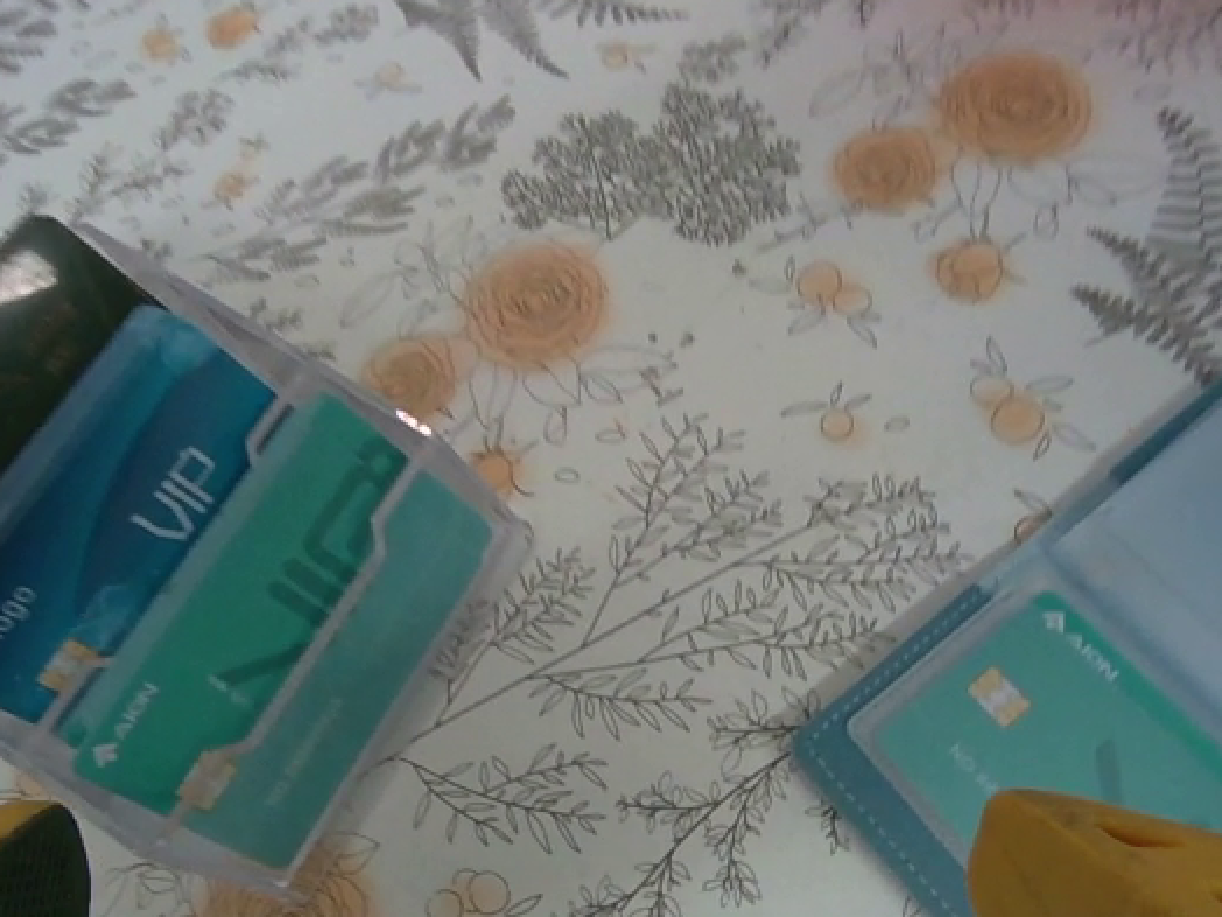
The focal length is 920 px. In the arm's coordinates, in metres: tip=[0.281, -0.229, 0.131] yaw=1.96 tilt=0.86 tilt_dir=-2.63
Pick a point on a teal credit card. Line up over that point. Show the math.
Teal credit card: pixel (1045, 705)
Where the gripper would land: (604, 873)
Error right in the picture ≈ 0.096 m
Error up in the picture ≈ 0.032 m
Picture right, in the arm's axes = (cos(yaw), sin(yaw)) = (cos(1.96), sin(1.96)) = (-0.379, 0.925)
Picture up, in the arm's axes = (-sin(yaw), cos(yaw)) = (-0.925, -0.379)
Move = error right × picture right + error up × picture up = 0.096 × (-0.379, 0.925) + 0.032 × (-0.925, -0.379) = (-0.066, 0.077) m
Target = tip + move = (0.281, -0.229) + (-0.066, 0.077) = (0.215, -0.152) m
Length of the move = √((-0.066)² + 0.077²) = 0.101 m
Already lined up (within 0.02 m)? 0.101 ≥ 0.02, so no
